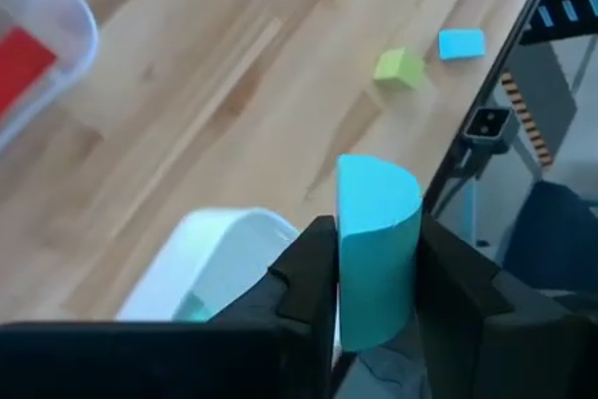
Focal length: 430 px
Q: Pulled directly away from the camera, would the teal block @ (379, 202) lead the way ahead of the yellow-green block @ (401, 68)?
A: No.
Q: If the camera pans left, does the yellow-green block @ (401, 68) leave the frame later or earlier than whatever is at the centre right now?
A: Earlier.
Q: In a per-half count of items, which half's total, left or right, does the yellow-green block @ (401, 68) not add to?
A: Left.
